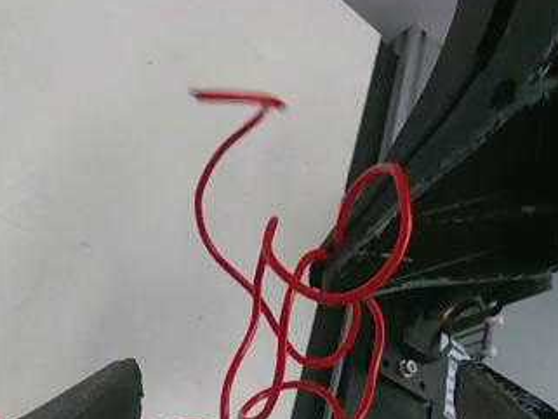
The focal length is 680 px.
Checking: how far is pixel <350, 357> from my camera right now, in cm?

49.1

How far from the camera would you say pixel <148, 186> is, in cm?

45.1

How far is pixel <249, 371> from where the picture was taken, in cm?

43.8

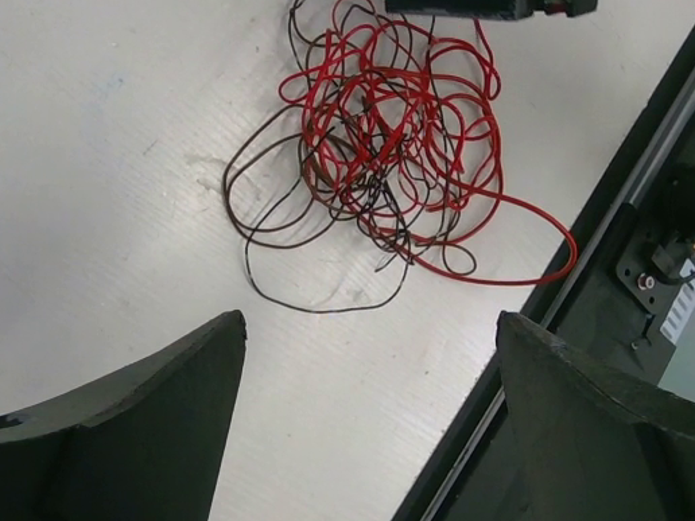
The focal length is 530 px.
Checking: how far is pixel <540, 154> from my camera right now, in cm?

39.6

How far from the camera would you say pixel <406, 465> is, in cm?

36.5

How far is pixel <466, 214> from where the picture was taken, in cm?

37.3

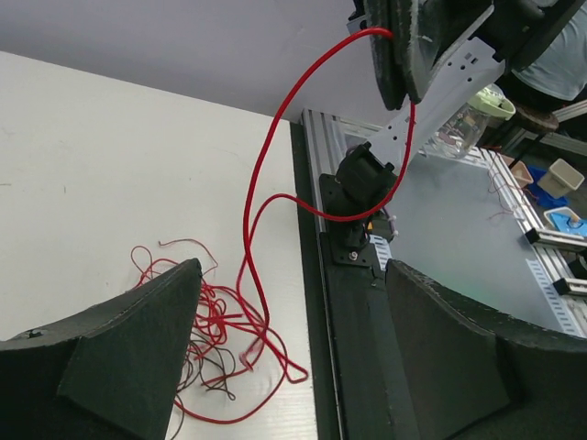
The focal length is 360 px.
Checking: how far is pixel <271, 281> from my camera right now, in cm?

51.7

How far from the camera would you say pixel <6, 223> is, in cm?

44.0

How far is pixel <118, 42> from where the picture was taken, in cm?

66.5

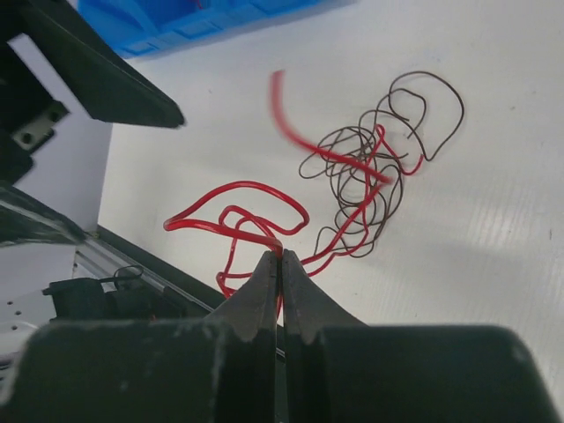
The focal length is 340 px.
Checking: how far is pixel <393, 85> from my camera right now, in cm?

33.2

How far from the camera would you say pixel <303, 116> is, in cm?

39.7

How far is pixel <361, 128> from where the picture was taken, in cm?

35.0

